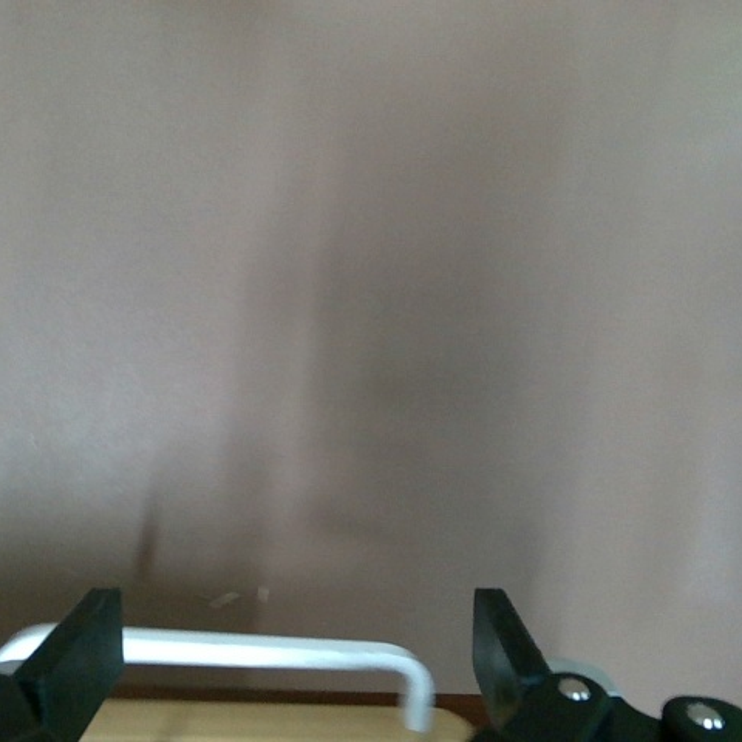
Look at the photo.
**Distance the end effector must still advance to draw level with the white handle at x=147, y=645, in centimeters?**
Something like 8.2 cm.

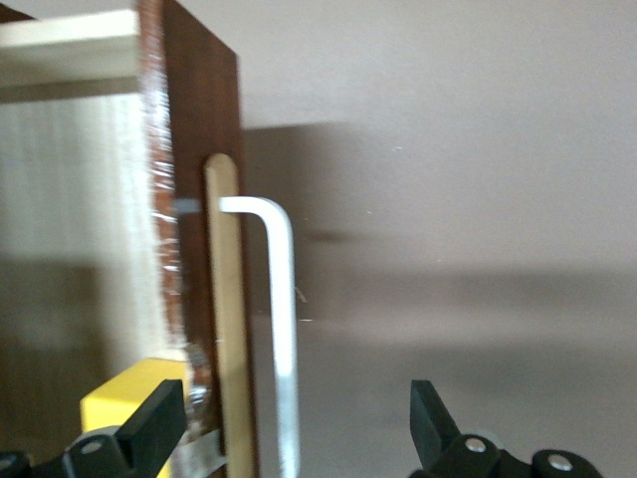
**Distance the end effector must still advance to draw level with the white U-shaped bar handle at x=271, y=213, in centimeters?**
Something like 1.2 cm.

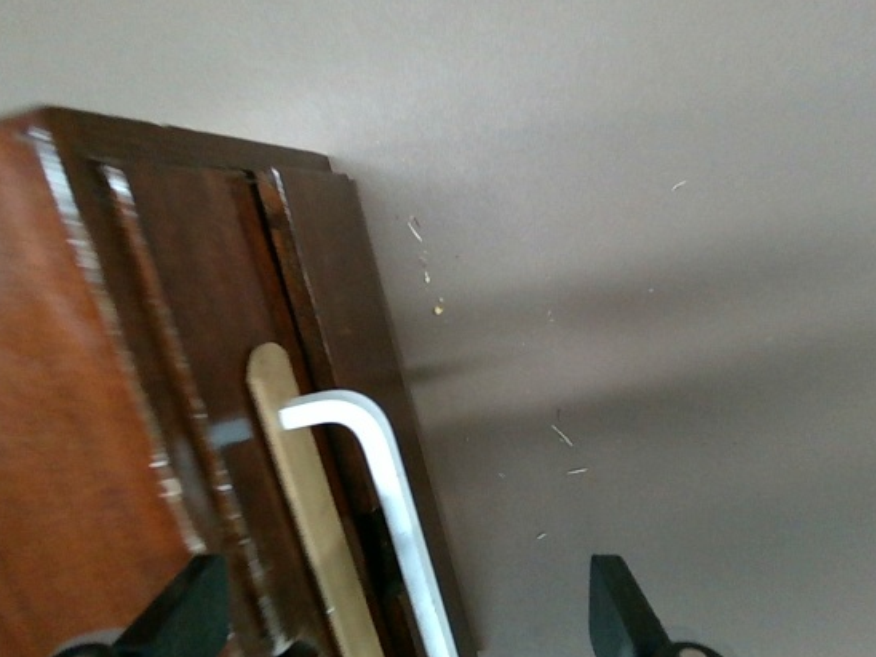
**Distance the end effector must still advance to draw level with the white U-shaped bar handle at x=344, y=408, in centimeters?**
Something like 3.5 cm.

